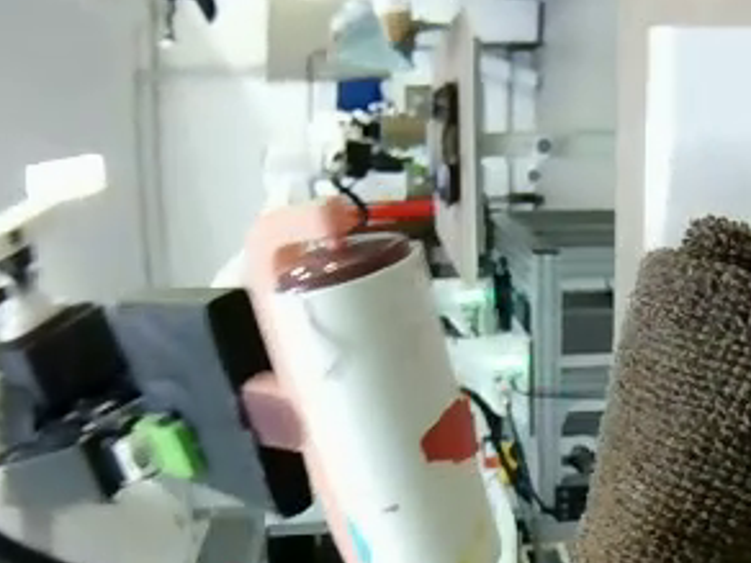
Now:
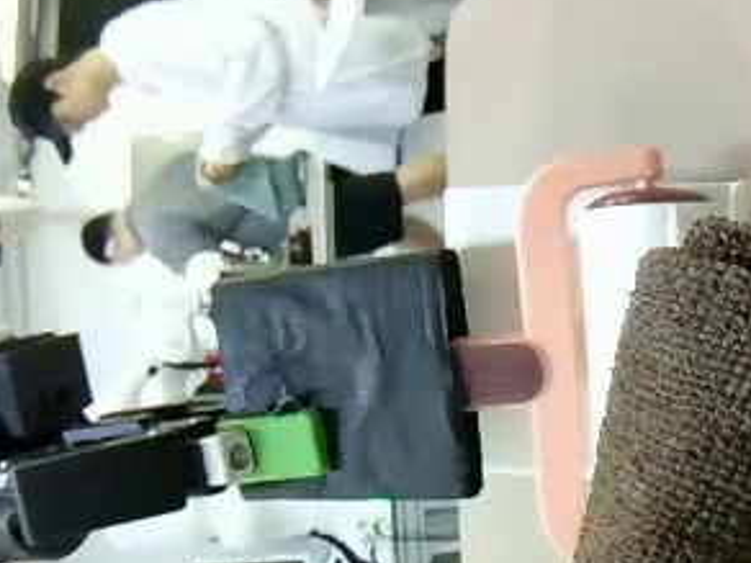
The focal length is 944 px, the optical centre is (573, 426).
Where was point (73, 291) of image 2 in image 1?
[205, 145]
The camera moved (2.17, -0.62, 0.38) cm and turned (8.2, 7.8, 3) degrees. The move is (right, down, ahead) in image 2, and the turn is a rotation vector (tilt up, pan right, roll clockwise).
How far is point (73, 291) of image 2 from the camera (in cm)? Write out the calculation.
In image 1: (205, 145)
Lens distortion: too large to triangulate
Estimated depth ≈ 441.9 cm
